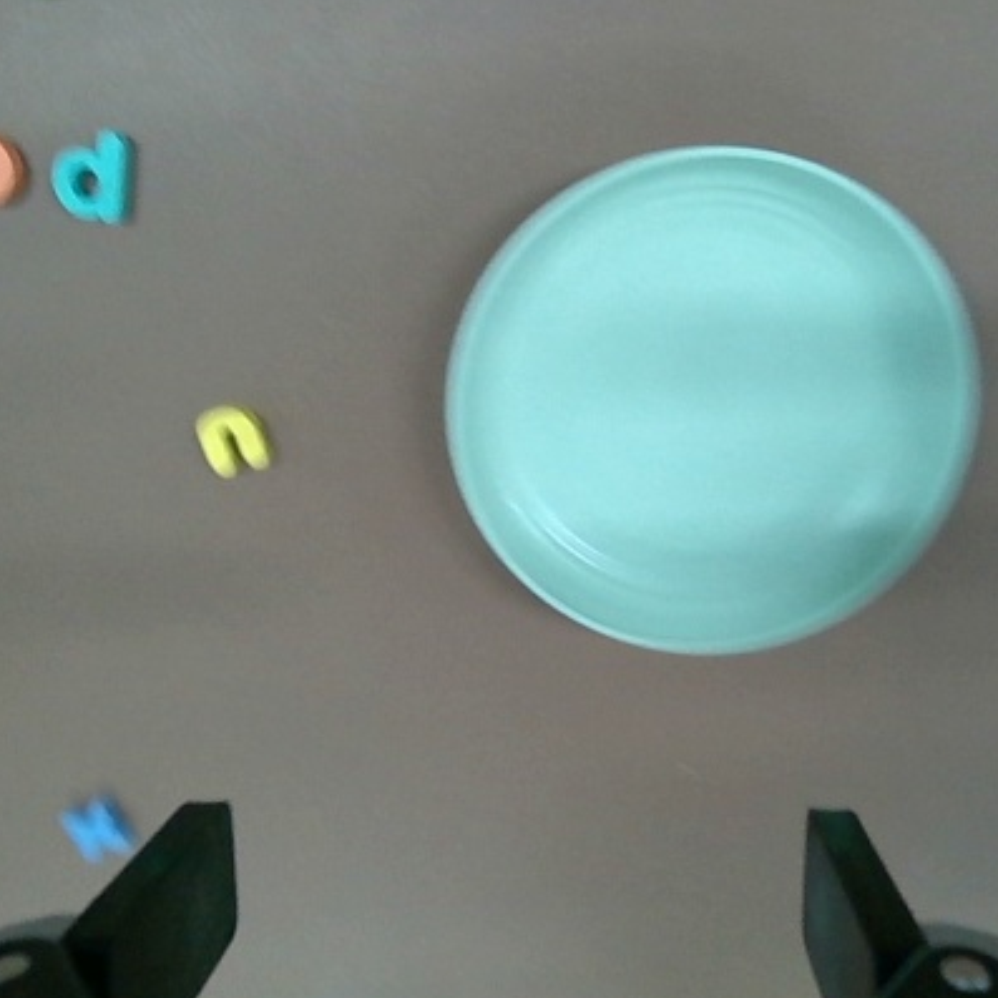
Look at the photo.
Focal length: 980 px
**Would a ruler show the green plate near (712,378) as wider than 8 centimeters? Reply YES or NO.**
YES.

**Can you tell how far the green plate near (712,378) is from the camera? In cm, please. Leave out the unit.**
38.6

